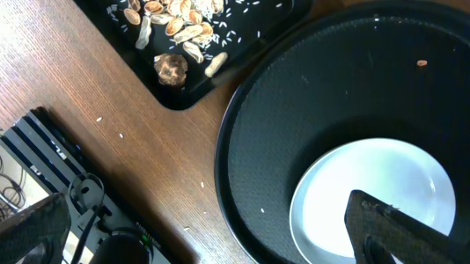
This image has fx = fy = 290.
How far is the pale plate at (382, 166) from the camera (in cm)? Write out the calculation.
Real size ~ 18.8 cm
Edges: (289, 221), (446, 174)
Size in the image = sqrt((446 - 289)**2 + (221 - 174)**2) = 164 px
Depth = focal length * real size / size in the image = 290 * 18.8 / 164 = 33.2 cm
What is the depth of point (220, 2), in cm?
30.6
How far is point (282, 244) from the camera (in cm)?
36.4
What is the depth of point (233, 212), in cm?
35.2
